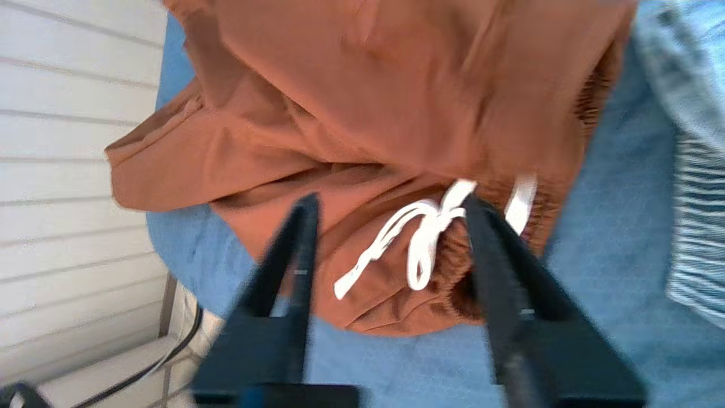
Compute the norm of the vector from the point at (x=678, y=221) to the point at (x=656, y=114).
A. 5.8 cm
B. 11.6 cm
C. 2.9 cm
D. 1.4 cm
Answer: A
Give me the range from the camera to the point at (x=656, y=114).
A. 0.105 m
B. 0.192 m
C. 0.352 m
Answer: B
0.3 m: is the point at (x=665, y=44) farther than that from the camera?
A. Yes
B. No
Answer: B
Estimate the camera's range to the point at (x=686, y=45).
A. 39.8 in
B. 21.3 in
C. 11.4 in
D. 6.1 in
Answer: D
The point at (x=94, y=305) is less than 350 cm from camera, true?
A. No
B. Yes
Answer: B
